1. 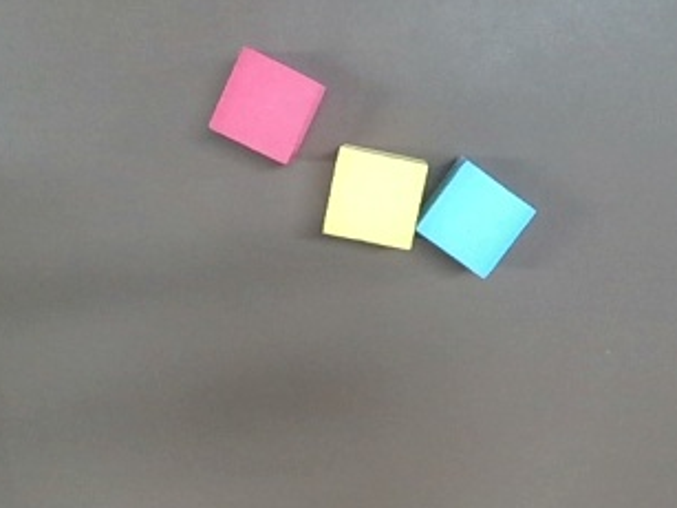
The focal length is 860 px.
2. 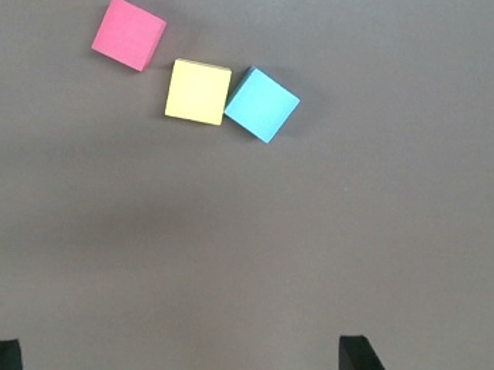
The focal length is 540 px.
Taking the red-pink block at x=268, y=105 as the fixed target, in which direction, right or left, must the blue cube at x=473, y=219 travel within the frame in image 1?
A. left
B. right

A.

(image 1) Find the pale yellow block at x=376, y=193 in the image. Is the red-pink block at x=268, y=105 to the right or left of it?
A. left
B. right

A.

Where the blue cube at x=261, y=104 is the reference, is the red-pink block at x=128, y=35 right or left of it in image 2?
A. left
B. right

A.

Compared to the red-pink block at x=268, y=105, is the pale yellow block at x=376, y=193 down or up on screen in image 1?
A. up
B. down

B.

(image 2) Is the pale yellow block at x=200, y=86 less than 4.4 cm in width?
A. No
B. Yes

A.

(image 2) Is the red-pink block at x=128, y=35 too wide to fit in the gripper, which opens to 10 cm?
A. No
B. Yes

A.

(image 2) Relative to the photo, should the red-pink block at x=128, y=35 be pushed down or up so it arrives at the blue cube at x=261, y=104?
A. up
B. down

B.

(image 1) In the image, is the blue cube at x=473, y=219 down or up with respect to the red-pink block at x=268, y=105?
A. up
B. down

B.

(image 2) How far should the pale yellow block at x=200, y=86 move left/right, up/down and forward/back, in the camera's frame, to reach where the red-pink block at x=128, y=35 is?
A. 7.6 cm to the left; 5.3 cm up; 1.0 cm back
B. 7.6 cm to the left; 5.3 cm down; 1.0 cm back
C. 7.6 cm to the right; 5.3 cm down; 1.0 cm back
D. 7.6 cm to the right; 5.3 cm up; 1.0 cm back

A.

